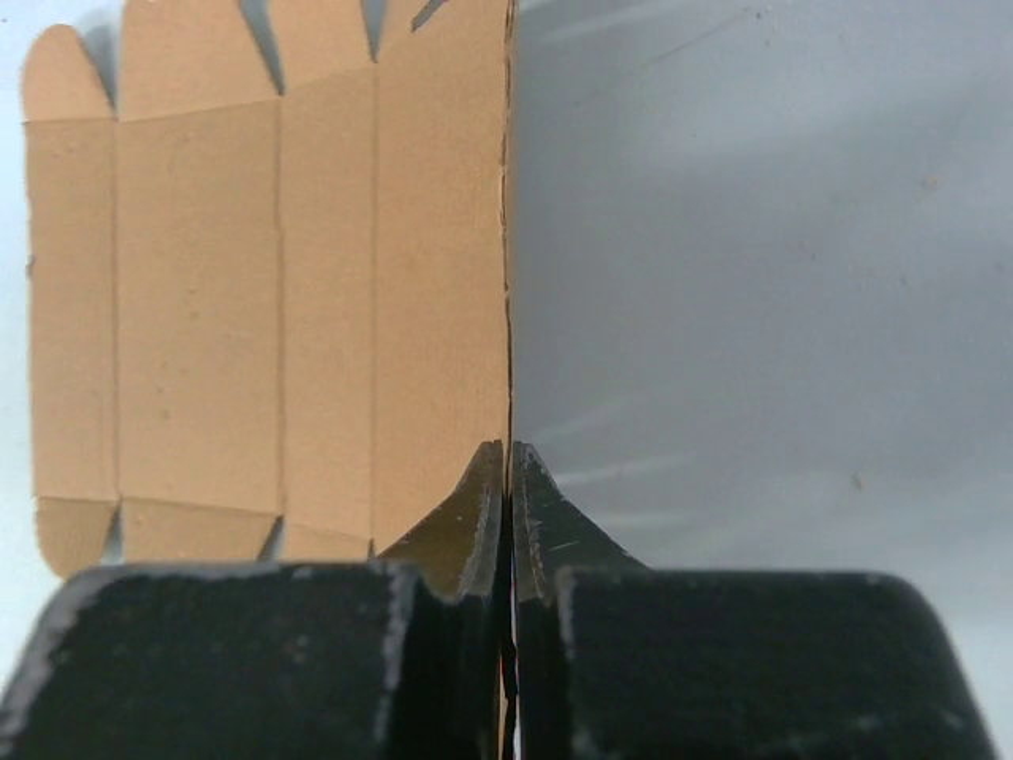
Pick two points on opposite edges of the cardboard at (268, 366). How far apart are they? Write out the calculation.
True size ~ 19.1 cm
Opposite edges: (268, 68), (268, 539)
Apparent size = 539 - 68 = 471 px
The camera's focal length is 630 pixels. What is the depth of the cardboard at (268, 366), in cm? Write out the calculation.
Distance from the camera = focal length * true size / apparent size = 630 * 19.1 / 471 = 25.5 cm
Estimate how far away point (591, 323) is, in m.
0.23
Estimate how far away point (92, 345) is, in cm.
27.7
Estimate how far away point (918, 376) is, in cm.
19.9
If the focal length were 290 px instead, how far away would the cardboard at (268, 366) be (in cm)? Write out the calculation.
Distance from the camera = focal length * true size / apparent size = 290 * 19.1 / 471 = 11.8 cm
